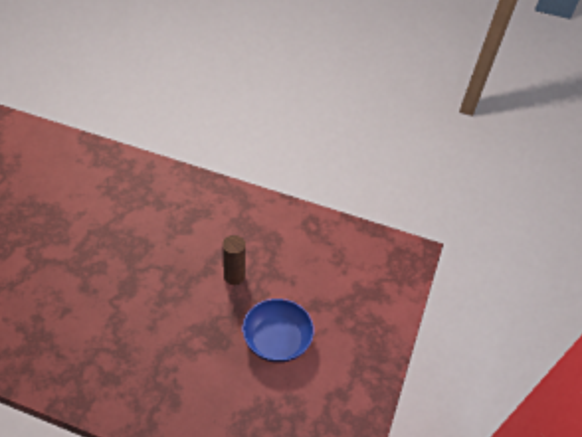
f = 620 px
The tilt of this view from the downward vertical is 41 deg.
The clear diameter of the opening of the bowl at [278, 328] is 10.6 centimetres.
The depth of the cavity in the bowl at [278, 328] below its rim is 2.8 centimetres.
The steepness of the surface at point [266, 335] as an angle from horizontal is 1 deg.
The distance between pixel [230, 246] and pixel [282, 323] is 14.9 centimetres.
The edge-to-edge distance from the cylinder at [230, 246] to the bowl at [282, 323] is 6.6 centimetres.
